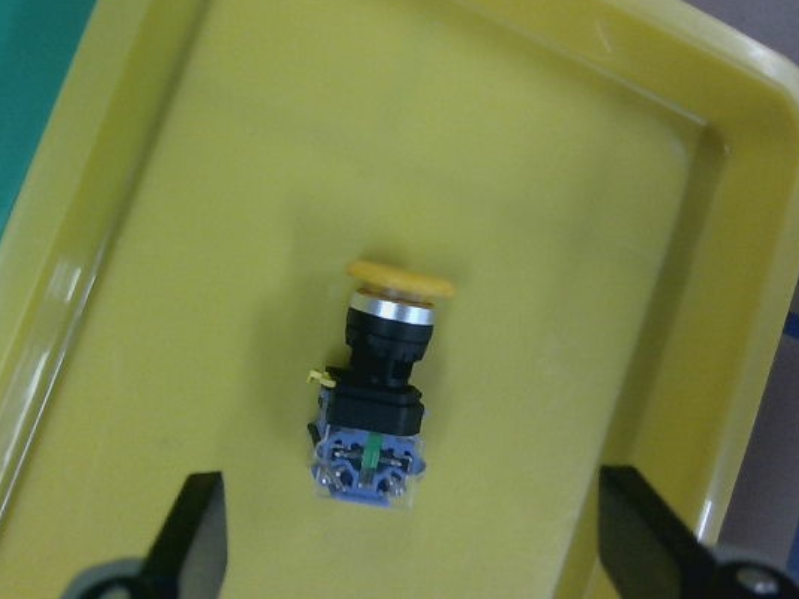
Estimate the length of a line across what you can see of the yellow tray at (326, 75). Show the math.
Real size ≈ 25.8 cm
Opposite edges: (26, 185), (738, 463)
Size in pixels = √((738 − 26)² + (463 − 185)²) = 764 px
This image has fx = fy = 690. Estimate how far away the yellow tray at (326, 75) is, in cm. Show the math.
Distance = focal length × real size / size in pixels = 690 × 25.8 / 764 = 23.3 cm
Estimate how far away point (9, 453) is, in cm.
21.7
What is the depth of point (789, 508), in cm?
29.6
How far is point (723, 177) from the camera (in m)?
0.279
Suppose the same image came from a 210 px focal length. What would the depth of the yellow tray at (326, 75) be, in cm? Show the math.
Distance = focal length × real size / size in pixels = 210 × 25.8 / 764 = 7.1 cm
